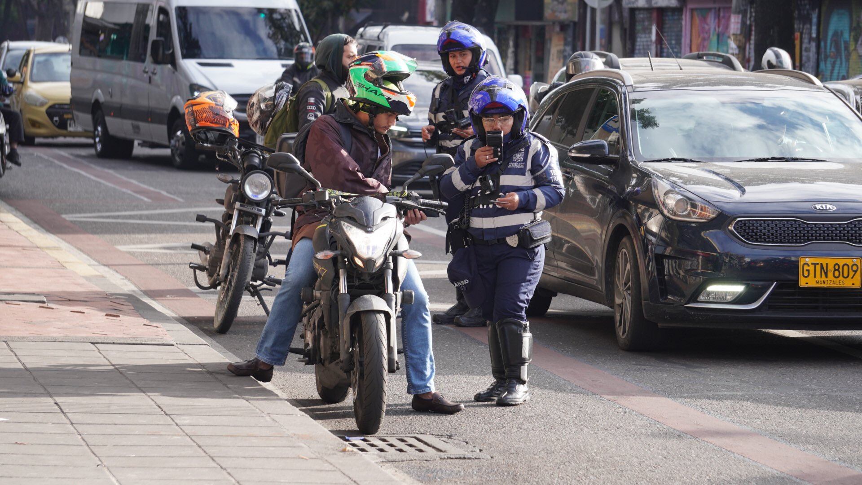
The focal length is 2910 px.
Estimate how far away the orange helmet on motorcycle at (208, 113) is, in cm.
1810.9
